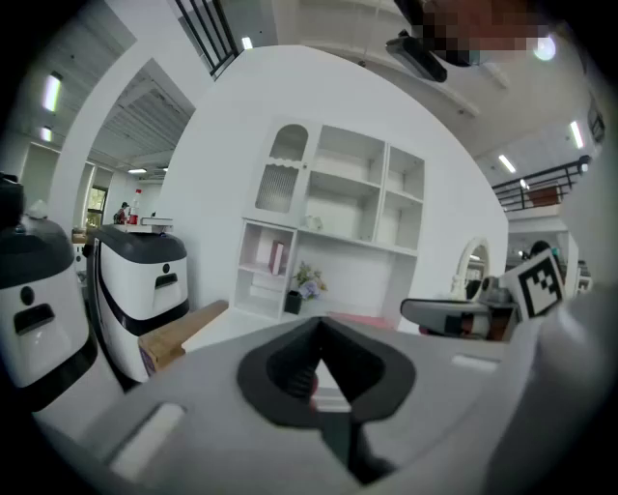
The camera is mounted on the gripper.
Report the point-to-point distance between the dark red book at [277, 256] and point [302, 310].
46.0 cm
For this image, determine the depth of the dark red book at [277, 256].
69.5 cm
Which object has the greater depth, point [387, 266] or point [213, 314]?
point [387, 266]
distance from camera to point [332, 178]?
74.8 cm
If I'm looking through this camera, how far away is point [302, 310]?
92.7 cm
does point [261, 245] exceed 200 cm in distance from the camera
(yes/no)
no
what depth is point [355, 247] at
95.7 cm
